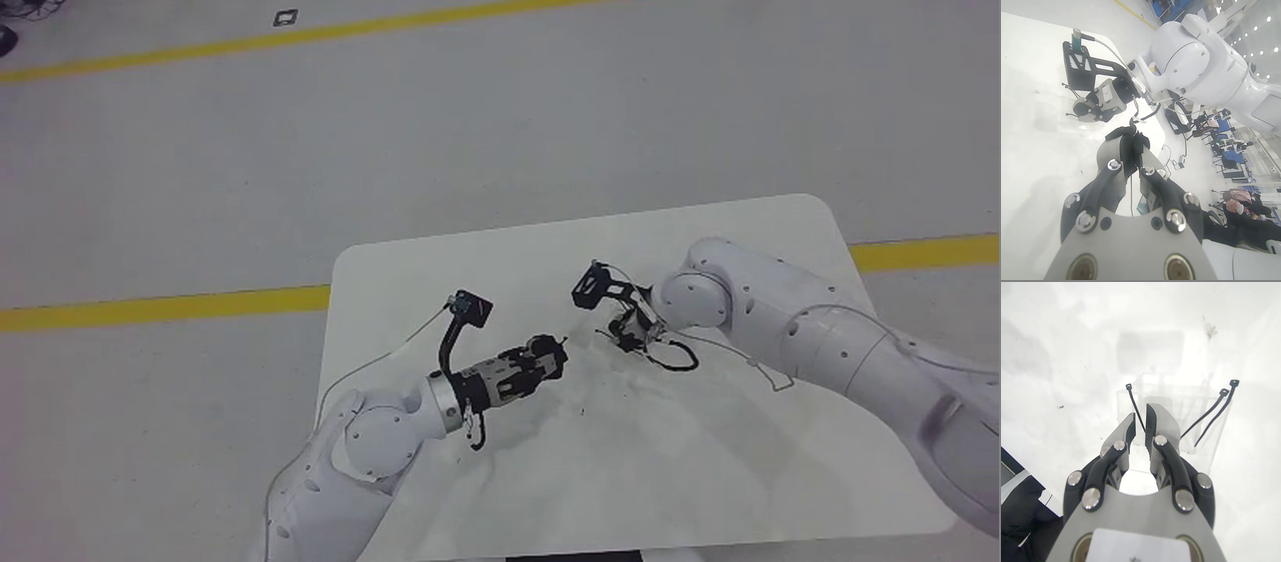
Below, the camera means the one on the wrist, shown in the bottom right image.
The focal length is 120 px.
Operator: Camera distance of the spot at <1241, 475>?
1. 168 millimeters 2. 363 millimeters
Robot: 1.
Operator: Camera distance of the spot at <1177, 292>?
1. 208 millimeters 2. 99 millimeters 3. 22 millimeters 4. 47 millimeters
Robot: 2.
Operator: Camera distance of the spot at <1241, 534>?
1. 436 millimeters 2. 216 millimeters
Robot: 2.
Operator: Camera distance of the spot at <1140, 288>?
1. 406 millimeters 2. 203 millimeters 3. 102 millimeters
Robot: 3.
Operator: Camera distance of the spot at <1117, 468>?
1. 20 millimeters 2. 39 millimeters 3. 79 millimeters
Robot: 3.
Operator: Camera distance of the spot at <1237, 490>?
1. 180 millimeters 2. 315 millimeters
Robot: 1.
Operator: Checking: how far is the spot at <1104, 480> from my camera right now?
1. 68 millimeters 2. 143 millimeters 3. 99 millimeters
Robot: 1.
